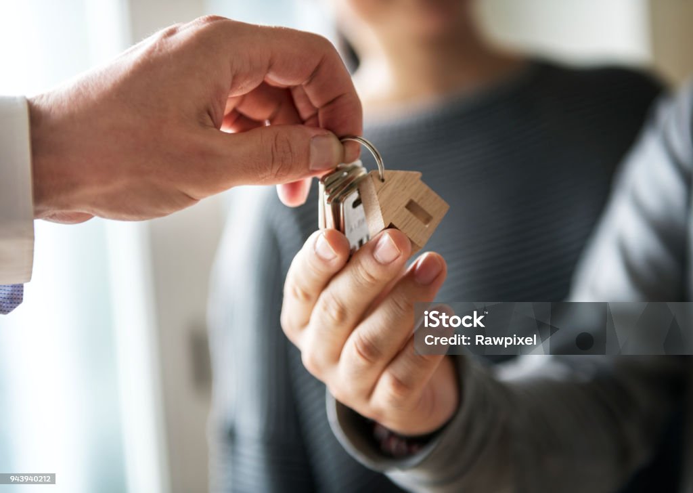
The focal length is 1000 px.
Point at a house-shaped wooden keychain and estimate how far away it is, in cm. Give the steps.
Position in the image: (401, 204)
Opposite edges: (359, 182), (438, 224)
Span in the image = √((438 − 359)² + (224 − 182)²) = 89 px
Physical span ≈ 3.9 cm
Depth = focal length × physical span ÷ span in the image = 1000 × 3.9 ÷ 89 = 43.8 cm
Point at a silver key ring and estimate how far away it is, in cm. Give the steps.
Position in the image: (372, 152)
Opposite edges: (352, 135), (384, 180)
Span in the image = √((384 − 352)² + (180 − 135)²) = 55 px
Physical span ≈ 2.5 cm
Depth = focal length × physical span ÷ span in the image = 1000 × 2.5 ÷ 55 = 45.5 cm
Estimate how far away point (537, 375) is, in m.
0.630
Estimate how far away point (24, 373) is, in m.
0.609
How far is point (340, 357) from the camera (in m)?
0.472
